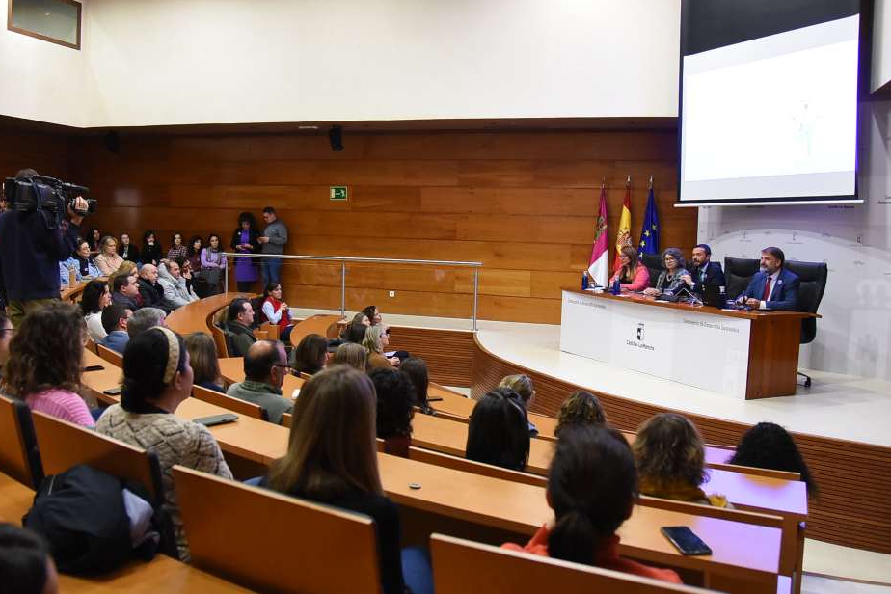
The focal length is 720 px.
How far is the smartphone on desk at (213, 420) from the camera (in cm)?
273.8
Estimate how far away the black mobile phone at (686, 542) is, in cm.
175.0
